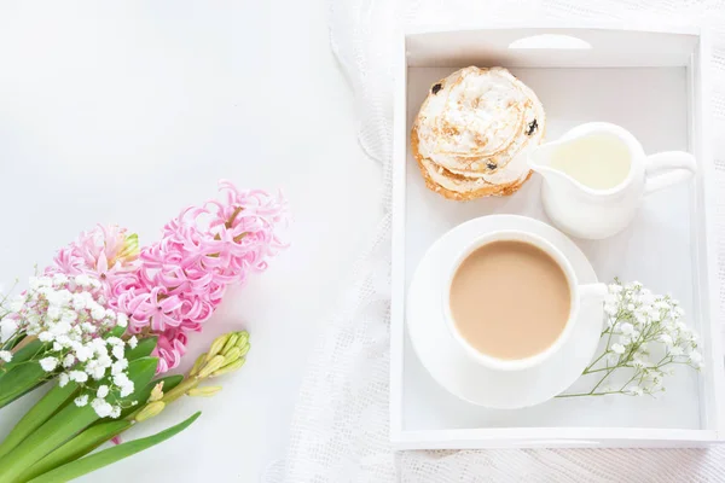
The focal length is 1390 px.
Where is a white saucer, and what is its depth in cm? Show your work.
Pixel: (469, 370)
Endpoints: (416, 271), (575, 379)
Apparent span = sqrt((575 - 416)**2 + (379 - 271)**2) = 192 px
True span ~ 14.5 cm
Distance from the camera = focal length * true span / apparent span = 1390 * 14.5 / 192 = 105.0 cm
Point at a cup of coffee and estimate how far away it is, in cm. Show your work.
Pixel: (514, 300)
Endpoints: (445, 312), (604, 285)
Apparent span = sqrt((604 - 445)**2 + (312 - 285)**2) = 161 px
True span ~ 12.0 cm
Distance from the camera = focal length * true span / apparent span = 1390 * 12.0 / 161 = 103.6 cm
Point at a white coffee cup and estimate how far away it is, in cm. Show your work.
Pixel: (574, 304)
Endpoints: (448, 327), (604, 284)
Apparent span = sqrt((604 - 448)**2 + (327 - 284)**2) = 162 px
True span ~ 11.7 cm
Distance from the camera = focal length * true span / apparent span = 1390 * 11.7 / 162 = 100.4 cm
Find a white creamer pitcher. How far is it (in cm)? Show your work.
Pixel: (602, 178)
Endpoints: (541, 187), (695, 163)
Apparent span = sqrt((695 - 541)**2 + (187 - 163)**2) = 156 px
True span ~ 11.5 cm
Distance from the camera = focal length * true span / apparent span = 1390 * 11.5 / 156 = 102.5 cm
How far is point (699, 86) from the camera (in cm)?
105.9
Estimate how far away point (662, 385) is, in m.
1.052
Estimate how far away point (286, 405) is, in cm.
116.6
